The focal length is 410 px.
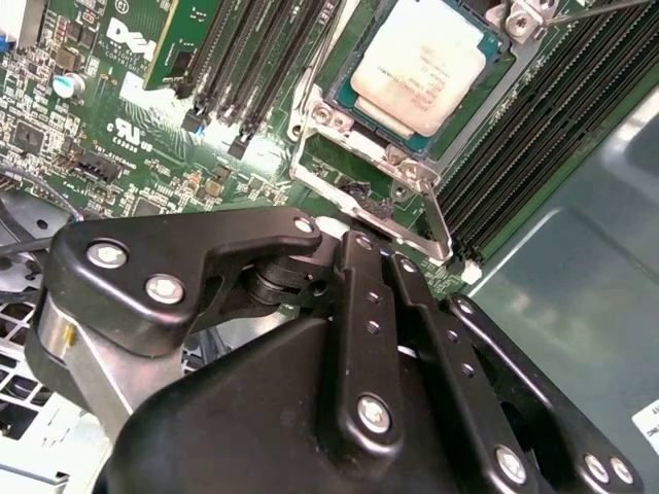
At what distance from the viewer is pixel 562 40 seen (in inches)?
6.35

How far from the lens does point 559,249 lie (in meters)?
0.179

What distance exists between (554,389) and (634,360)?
50 mm

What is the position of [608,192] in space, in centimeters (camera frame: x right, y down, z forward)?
(11.7, -2.2, 16.9)

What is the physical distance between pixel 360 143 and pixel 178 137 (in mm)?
81

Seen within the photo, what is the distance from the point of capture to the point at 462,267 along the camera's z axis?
196mm

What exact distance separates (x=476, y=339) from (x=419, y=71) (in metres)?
0.106

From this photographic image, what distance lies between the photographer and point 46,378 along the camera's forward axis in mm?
80

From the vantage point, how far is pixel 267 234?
0.103 meters

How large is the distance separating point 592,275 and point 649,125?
0.072m

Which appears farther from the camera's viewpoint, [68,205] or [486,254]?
[486,254]

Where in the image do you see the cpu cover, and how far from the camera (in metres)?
(465,126), 0.178 metres

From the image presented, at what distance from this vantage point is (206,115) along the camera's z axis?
0.540 ft

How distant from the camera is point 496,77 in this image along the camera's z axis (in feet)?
0.551

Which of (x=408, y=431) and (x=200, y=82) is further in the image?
(x=200, y=82)

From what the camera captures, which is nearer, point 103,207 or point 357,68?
point 357,68

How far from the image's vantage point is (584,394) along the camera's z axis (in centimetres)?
13.9

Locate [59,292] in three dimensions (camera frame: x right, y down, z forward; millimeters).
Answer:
(-45, 8, 68)
